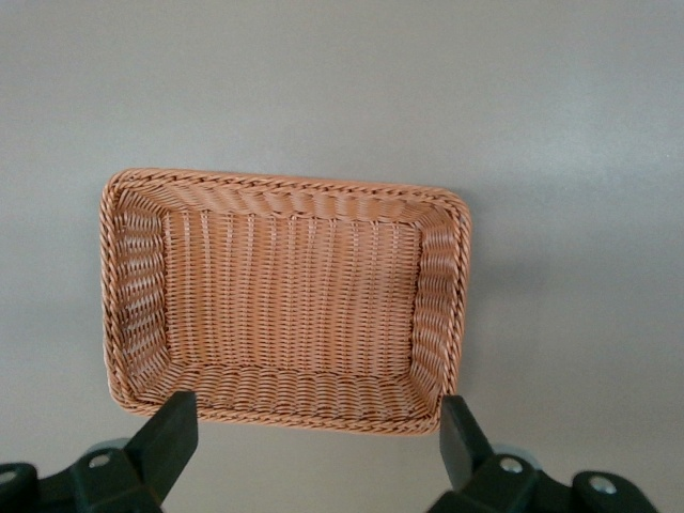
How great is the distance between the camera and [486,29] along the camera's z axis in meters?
0.411

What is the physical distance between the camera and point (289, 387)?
1.458ft

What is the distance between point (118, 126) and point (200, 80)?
0.099m

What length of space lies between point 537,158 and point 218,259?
1.153ft

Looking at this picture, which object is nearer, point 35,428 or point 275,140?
point 275,140

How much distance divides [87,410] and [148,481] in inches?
17.81

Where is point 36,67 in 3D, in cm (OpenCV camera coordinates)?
(-31.4, -19.7, 41.9)

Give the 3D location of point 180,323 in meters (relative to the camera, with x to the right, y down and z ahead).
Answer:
(-0.182, 0.068, 0.455)

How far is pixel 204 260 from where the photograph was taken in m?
0.442

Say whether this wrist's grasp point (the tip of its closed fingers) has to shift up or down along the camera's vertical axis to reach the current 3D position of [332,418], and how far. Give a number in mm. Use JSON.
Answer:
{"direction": "down", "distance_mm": 96}

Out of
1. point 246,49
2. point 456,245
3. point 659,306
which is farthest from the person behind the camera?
point 659,306

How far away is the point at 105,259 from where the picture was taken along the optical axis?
0.386m

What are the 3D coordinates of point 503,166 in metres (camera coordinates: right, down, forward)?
(0.166, -0.099, 0.431)

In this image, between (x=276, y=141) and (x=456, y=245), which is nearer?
(x=456, y=245)

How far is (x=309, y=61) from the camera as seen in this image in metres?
0.416

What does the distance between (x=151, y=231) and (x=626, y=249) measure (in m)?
0.506

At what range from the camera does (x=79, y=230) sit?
0.444 metres

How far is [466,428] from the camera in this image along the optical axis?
0.125 metres

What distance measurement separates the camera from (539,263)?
44.6 centimetres

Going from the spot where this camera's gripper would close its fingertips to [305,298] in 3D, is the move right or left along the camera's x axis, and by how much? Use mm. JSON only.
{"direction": "left", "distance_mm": 33}

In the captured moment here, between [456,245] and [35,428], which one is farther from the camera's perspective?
[35,428]

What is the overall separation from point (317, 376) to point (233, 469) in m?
0.158

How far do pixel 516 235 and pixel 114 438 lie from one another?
0.512 metres

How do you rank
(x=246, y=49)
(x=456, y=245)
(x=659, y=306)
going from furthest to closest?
(x=659, y=306) → (x=246, y=49) → (x=456, y=245)

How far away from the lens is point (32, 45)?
1.363 ft

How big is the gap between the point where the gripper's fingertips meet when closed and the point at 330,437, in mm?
345

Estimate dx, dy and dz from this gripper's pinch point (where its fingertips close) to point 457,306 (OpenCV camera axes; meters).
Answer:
(0.118, -0.019, 0.231)
